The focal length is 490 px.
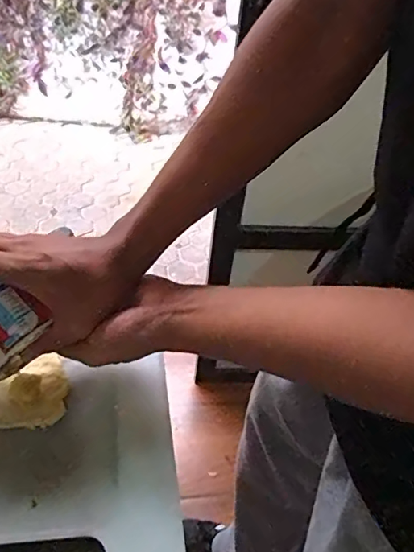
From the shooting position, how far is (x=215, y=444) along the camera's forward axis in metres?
1.282

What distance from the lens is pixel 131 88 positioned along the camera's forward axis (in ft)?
8.599

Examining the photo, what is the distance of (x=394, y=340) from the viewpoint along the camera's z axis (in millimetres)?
277

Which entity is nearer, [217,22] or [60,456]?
[60,456]

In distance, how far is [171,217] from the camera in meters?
0.399

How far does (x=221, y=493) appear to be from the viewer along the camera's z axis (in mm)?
1181

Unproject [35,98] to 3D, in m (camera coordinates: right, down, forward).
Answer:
(-0.926, -0.955, 2.659)

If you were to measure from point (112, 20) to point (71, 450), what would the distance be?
257.4 centimetres

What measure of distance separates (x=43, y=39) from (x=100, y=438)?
2.639m

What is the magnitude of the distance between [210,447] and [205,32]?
2.138 metres

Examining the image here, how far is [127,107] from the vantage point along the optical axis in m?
2.635

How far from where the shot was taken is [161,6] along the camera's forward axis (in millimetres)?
2500

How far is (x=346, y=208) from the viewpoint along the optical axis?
1.039 metres

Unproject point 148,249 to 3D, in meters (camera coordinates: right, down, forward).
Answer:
(-0.048, -0.021, 0.403)

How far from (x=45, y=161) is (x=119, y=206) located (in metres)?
0.515

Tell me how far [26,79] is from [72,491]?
267.5 centimetres

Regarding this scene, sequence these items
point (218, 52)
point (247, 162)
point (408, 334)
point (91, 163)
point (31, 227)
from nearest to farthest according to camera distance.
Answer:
point (408, 334)
point (247, 162)
point (31, 227)
point (91, 163)
point (218, 52)

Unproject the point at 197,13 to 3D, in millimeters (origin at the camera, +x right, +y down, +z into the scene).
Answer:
(-48, -1318, 2529)

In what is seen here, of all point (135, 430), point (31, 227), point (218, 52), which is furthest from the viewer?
point (218, 52)

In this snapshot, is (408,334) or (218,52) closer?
(408,334)

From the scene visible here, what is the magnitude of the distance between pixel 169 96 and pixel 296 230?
1815 millimetres

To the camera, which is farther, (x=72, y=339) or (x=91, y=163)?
(x=91, y=163)

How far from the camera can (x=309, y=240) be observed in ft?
3.553
